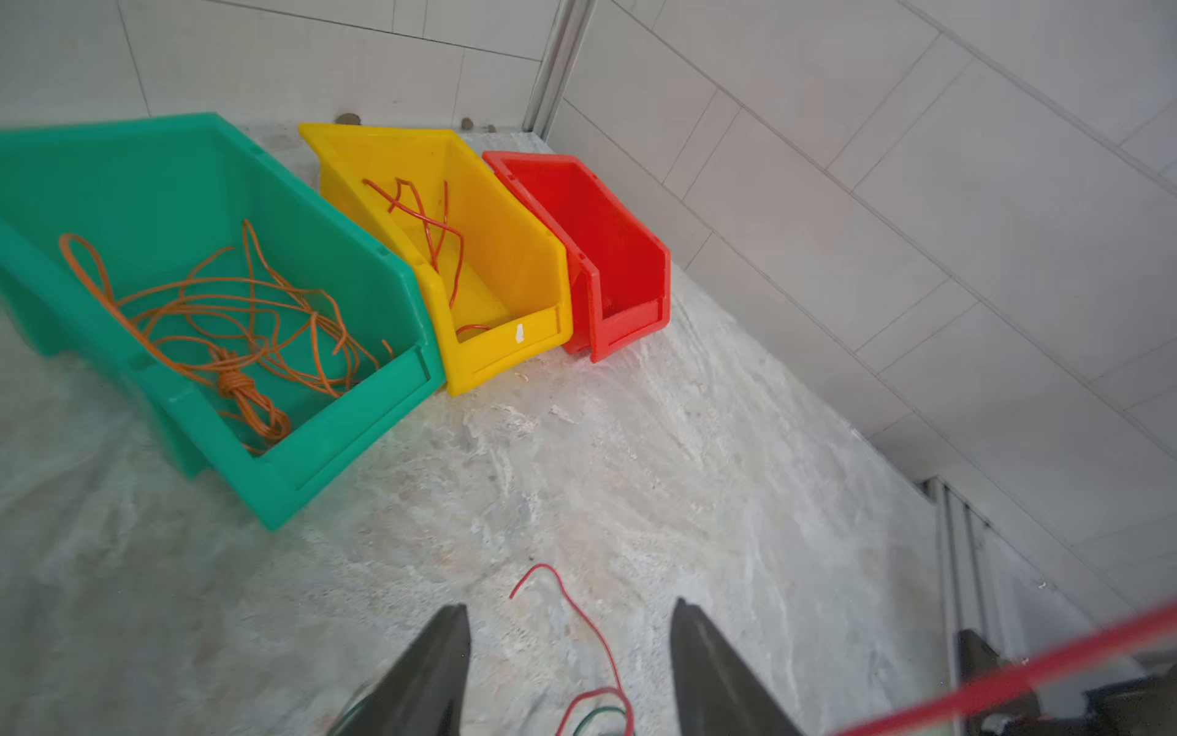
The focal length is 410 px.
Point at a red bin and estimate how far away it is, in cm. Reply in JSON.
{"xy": [618, 262], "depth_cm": 39.9}
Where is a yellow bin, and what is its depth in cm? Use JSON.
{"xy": [512, 284], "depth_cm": 33.2}
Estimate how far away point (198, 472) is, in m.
0.191
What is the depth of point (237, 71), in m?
0.343
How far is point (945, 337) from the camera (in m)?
0.462
